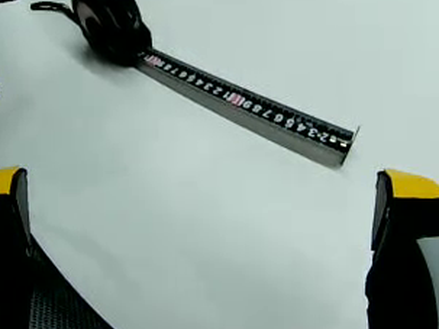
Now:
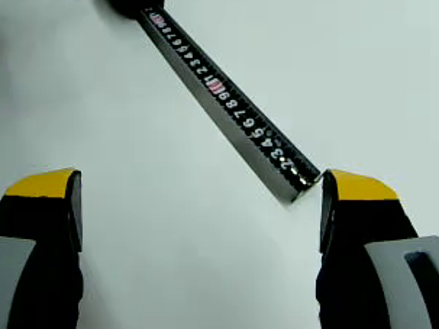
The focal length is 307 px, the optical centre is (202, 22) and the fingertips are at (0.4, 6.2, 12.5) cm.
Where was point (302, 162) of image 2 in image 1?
[336, 131]
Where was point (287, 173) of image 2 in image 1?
[328, 143]
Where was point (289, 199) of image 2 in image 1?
[336, 163]
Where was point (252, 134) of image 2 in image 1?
[286, 125]
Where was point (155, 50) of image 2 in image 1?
[162, 86]
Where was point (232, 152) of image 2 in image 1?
[273, 147]
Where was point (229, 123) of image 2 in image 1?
[260, 124]
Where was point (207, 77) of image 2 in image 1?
[225, 94]
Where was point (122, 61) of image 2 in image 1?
[137, 106]
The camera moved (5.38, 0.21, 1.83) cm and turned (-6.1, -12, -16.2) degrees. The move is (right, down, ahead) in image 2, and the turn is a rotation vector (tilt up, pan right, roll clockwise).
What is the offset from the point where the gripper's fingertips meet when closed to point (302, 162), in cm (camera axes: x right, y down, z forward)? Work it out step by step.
In image 1: (336, 131)
Lens distortion: significant, but it mostly cancels in the depth
Corrected for the turn = (336, 131) rotated by (6.1, 12, 16.2) degrees = (377, 150)
Parallax in x = 377 - 302 = 75 px
Pixels from centre = 377 - 202 = 175 px
Depth = (focal length * move right - pixels from centre * move ahead) / parallax = (307 * 5.38 - 175 * 1.83) / 75 = (1651.66 - 320.25) / 75 = 1331.41 / 75 = 17.8 cm
Right of the camera ~ 6.5 cm
Down from the camera ~ 9.2 cm
From the fingertips = (right, down, depth) - fingertips = (6.5, 9.2, 17.8) - (0.4, 6.2, 12.5) = (6.1, 3.0, 5.3) cm
Between the fingers? no
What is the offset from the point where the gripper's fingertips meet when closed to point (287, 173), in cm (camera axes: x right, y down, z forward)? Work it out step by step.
In image 1: (328, 143)
Lens distortion: significant, but it mostly cancels in the depth
Corrected for the turn = (328, 143) rotated by (6.1, 12, 16.2) degrees = (364, 158)
Parallax in x = 364 - 287 = 77 px
Pixels from centre = 364 - 202 = 162 px
Depth = (focal length * move right - pixels from centre * move ahead) / parallax = (307 * 5.38 - 162 * 1.83) / 77 = (1651.66 - 296.46) / 77 = 1355.2 / 77 = 17.6 cm
Right of the camera ~ 5.4 cm
Down from the camera ~ 9.8 cm
From the fingertips = (right, down, depth) - fingertips = (5.4, 9.8, 17.6) - (0.4, 6.2, 12.5) = (5.0, 3.6, 5.1) cm
Between the fingers? no
